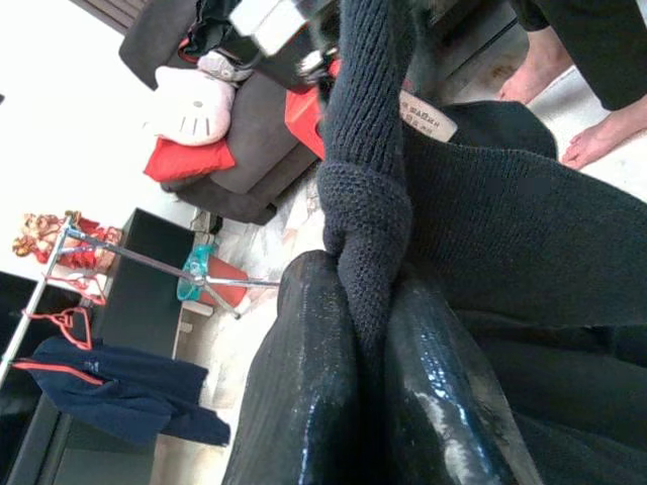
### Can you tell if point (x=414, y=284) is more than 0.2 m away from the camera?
no

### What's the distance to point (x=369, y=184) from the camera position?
0.069 m

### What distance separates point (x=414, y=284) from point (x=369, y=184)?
0.019 m

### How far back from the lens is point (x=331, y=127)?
0.075 m

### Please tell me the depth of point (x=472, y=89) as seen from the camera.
1.140 m

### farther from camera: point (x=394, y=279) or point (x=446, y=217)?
point (x=446, y=217)

